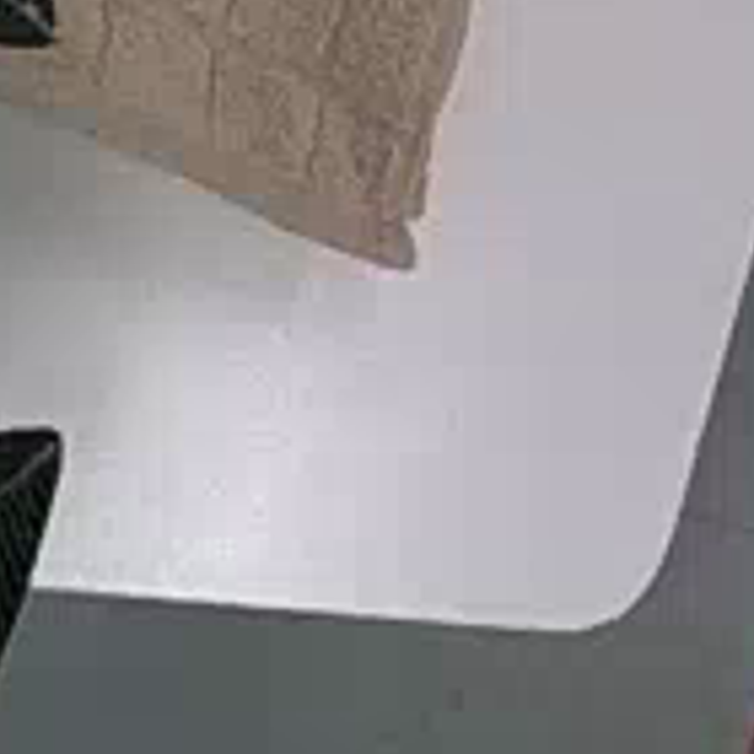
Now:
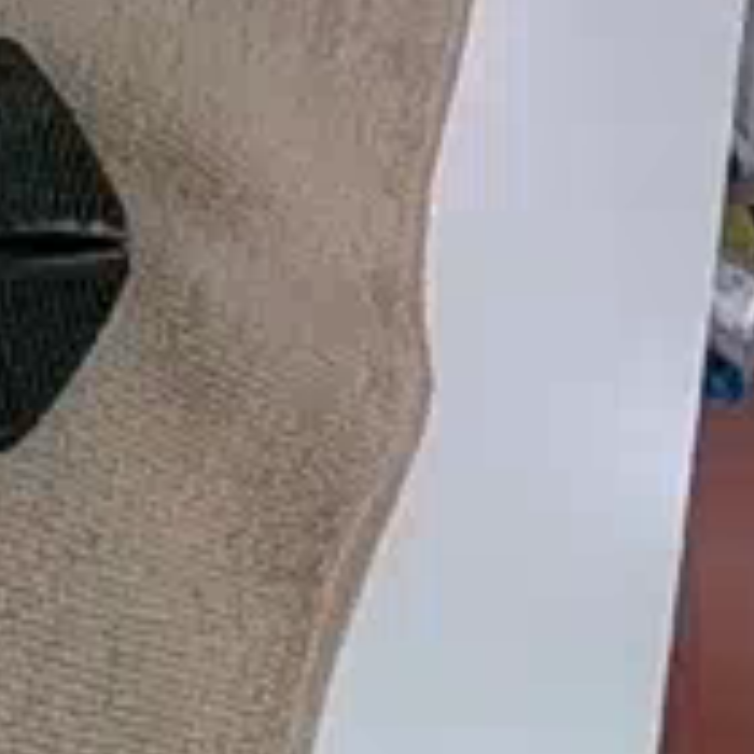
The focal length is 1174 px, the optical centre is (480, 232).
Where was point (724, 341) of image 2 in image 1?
out of view
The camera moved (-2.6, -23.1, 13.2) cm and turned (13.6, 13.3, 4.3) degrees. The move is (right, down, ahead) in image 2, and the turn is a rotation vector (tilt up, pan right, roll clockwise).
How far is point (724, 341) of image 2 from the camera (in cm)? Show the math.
In image 1: out of view, so can't triangulate
Depth ≈ 204.8 cm
